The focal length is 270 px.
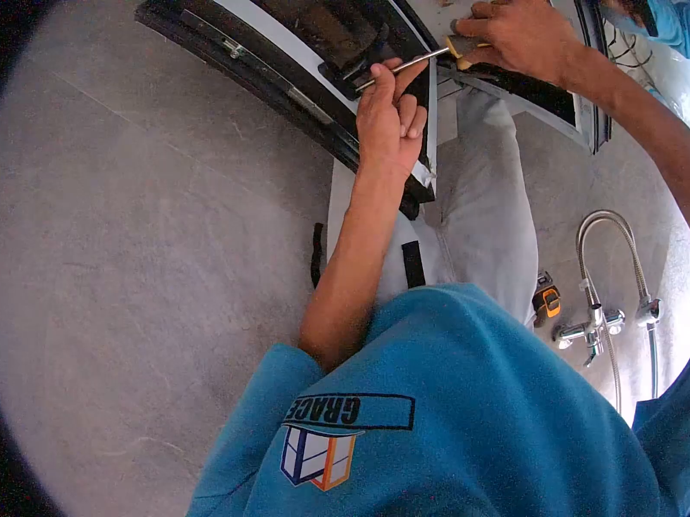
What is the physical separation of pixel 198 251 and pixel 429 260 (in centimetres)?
31.9

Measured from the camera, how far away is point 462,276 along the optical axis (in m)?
0.350

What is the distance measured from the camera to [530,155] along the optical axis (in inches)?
24.67

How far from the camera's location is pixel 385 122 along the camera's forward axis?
9.02 inches

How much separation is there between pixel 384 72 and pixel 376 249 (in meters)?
0.188

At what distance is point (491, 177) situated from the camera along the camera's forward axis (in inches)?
14.83

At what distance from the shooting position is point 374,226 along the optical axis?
0.872 ft

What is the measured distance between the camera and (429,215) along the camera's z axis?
0.458 meters

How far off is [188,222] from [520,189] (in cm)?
50.8

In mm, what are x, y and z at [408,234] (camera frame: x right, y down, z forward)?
(95, -36, 391)

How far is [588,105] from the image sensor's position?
0.195 meters

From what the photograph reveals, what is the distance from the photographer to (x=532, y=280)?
32.4 cm

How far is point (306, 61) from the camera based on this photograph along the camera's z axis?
21.9 cm

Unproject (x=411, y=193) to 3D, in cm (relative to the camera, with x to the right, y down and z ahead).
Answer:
(10.1, -10.0, 38.7)

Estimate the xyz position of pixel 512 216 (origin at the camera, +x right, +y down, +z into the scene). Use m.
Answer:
(0.259, -0.066, 0.349)
